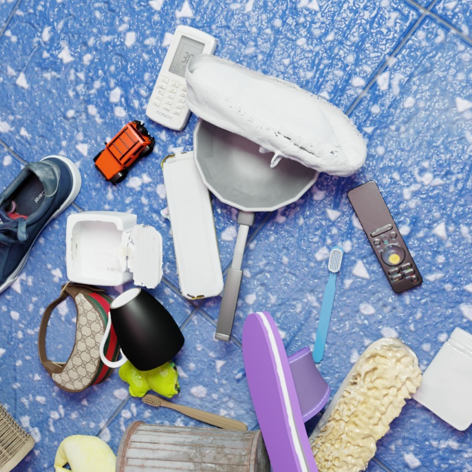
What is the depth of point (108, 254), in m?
0.88
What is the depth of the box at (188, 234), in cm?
89.0
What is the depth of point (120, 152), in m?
0.89
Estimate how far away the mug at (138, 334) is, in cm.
90.3
